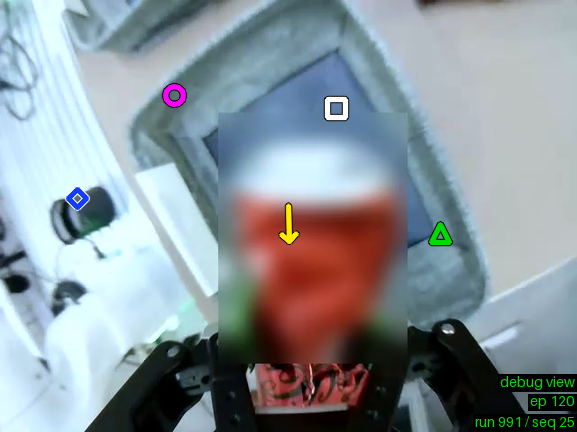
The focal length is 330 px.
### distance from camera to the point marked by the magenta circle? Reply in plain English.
The camera is 261 mm from the point marked by the magenta circle.

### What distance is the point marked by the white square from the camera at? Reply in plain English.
About 301 mm from the camera.

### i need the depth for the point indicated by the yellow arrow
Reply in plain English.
Looks like 98 mm.

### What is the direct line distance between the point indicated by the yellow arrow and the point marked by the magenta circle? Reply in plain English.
Best guess: 223 mm.

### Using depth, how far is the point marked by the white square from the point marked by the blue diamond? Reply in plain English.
It comes to 455 mm.

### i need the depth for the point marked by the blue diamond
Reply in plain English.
Close to 485 mm.

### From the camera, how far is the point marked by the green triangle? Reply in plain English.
It's roughly 303 mm from the lens.

